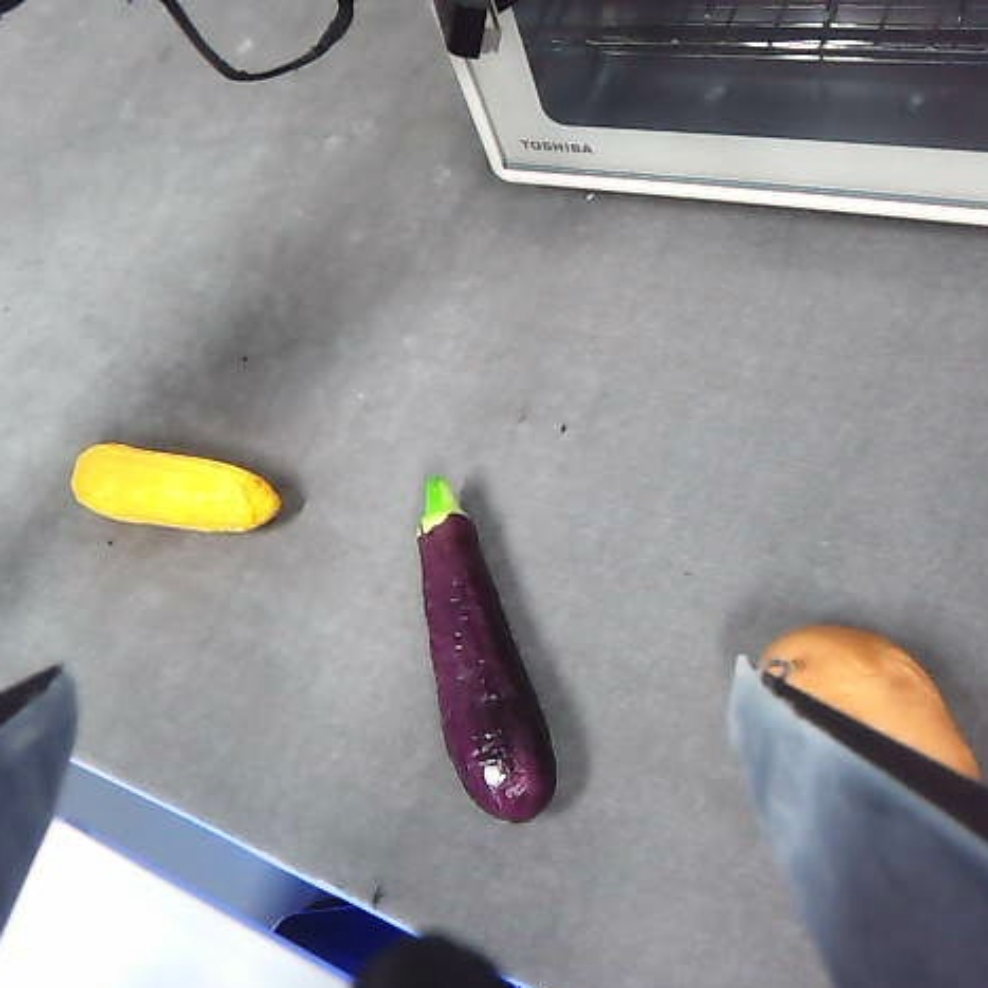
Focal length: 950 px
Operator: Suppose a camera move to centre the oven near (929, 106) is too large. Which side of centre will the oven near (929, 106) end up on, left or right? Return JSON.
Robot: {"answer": "left"}
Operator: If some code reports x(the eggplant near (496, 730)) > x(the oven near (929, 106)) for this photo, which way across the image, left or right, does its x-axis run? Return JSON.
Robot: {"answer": "left"}
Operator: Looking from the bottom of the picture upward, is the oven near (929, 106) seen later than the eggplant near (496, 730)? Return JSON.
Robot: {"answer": "yes"}
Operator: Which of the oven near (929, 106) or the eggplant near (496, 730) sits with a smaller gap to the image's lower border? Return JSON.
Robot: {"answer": "the eggplant"}
